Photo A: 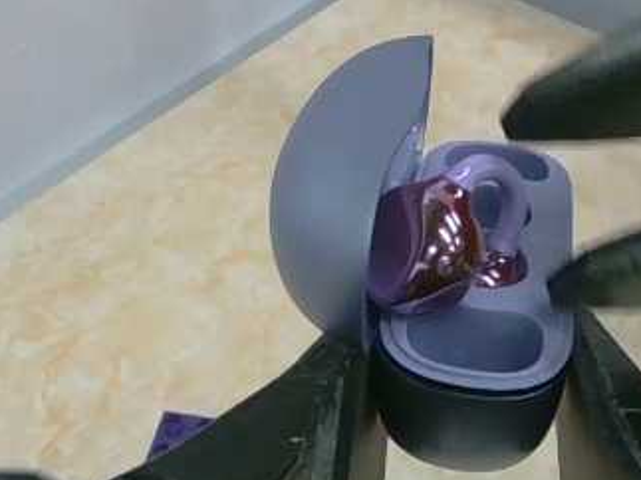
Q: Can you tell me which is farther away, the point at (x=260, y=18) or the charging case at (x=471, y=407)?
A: The point at (x=260, y=18).
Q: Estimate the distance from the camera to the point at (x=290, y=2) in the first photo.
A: ~84.3 cm.
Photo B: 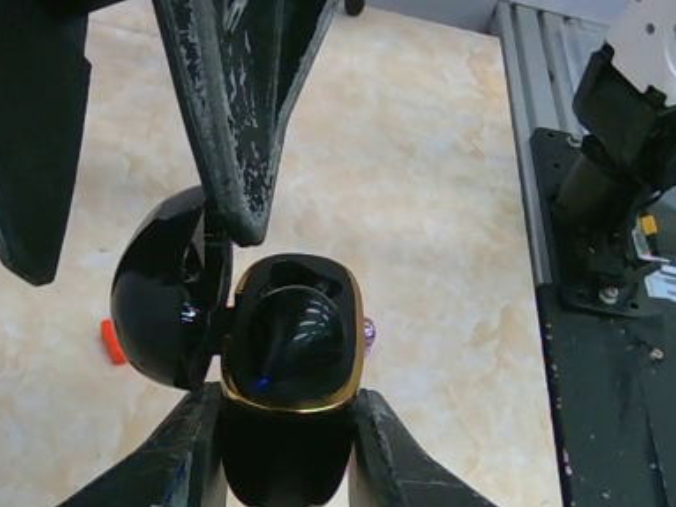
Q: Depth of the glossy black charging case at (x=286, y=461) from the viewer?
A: ~12.4 cm.
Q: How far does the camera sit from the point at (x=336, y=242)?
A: ~54.9 cm.
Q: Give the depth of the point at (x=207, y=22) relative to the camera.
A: ~12.7 cm.
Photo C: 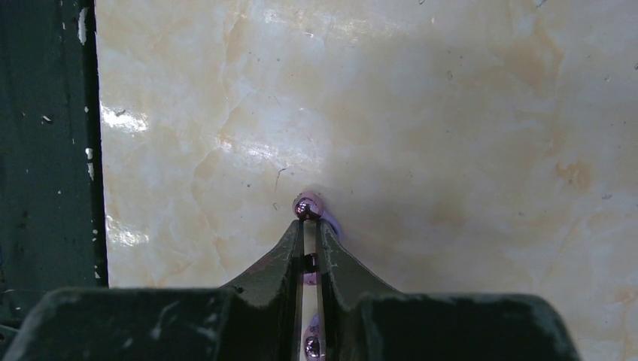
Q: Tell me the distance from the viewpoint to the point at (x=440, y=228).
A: ~14.2 cm.
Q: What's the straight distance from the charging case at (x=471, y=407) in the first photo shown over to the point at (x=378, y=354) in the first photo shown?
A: ~1.5 cm.
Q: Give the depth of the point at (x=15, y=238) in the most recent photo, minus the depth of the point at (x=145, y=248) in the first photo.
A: -44.4 cm.
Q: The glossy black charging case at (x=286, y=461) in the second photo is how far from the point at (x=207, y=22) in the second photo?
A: ~7.3 cm.
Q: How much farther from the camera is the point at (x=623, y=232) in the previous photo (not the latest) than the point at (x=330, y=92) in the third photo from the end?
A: 47.3 cm.
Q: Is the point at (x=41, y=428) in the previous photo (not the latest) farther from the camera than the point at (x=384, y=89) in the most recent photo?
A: Yes.
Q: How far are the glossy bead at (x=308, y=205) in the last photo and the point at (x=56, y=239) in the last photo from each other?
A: ~15.3 cm.
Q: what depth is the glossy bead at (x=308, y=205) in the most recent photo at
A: ~14.5 cm.
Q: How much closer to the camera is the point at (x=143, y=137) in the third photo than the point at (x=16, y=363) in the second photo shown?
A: 26.9 cm.
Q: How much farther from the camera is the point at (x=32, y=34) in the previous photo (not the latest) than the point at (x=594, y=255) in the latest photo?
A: 2.9 cm.
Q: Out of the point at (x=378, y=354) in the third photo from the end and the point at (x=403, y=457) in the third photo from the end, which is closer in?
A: The point at (x=378, y=354) in the third photo from the end.
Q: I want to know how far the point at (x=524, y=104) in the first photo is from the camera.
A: ~11.5 cm.
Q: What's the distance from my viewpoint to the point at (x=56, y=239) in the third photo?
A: ~18.4 cm.
